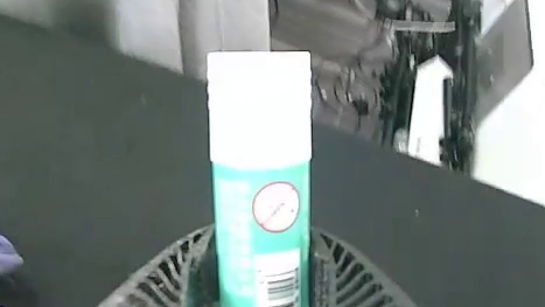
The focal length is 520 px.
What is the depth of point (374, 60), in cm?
162.9
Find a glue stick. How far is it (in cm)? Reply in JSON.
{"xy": [258, 90], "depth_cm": 11.3}
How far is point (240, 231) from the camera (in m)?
0.121
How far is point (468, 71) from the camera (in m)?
1.406
